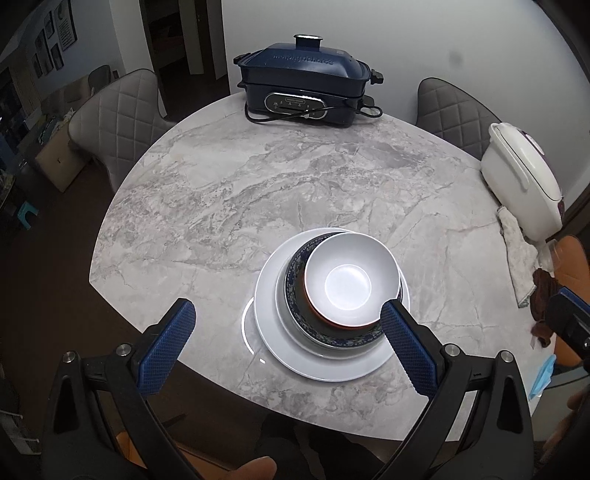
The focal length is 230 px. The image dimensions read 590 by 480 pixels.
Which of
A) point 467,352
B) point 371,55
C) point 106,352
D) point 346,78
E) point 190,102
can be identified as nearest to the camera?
point 467,352

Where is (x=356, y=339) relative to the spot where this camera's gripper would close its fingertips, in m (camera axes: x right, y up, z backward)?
(0.079, -0.080, -0.105)

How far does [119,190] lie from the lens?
0.413 metres

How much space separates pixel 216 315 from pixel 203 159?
33.4 centimetres

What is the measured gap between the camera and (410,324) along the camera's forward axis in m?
0.085

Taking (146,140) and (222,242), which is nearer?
(222,242)

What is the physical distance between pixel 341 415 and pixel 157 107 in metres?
1.176

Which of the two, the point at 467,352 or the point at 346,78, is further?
the point at 346,78

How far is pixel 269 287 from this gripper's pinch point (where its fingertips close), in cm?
17.4

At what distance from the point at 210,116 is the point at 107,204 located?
1.400 metres

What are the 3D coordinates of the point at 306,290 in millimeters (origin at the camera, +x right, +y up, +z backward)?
(20, -55, -241)

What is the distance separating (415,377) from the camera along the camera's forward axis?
0.070m

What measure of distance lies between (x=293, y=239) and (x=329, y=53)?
0.451 metres

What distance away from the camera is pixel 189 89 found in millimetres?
2027

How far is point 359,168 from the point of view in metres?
0.457

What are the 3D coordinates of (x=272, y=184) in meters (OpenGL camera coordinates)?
(-0.029, 0.103, -0.422)

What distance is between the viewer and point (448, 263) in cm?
34.9

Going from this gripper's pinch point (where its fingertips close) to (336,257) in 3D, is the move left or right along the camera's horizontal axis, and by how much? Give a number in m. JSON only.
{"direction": "right", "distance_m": 0.061}

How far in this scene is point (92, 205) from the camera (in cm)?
132.7

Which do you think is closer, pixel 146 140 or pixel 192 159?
pixel 192 159

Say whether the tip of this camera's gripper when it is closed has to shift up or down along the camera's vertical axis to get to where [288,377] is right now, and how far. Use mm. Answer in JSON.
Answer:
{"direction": "down", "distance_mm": 147}

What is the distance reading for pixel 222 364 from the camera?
10.54 inches

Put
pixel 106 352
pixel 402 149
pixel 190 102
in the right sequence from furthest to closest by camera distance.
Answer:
pixel 190 102
pixel 106 352
pixel 402 149

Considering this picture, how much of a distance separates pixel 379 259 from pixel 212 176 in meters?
0.348

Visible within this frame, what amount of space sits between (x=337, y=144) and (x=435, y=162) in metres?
0.285

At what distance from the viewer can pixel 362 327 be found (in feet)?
0.718

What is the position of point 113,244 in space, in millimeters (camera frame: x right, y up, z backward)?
(-337, -10, -347)
